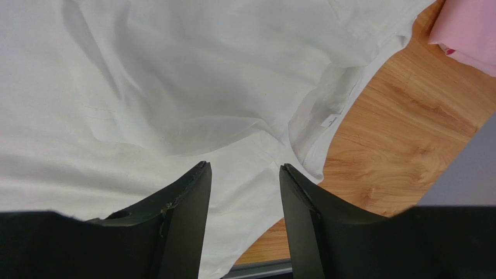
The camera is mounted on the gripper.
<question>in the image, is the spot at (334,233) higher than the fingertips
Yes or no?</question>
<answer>no</answer>
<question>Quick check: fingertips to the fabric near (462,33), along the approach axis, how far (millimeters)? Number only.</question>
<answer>123</answer>
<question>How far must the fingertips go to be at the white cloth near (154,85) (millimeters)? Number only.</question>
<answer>77</answer>
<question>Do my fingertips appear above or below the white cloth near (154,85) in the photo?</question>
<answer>below</answer>
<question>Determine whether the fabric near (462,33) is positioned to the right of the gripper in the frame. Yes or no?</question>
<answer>yes</answer>
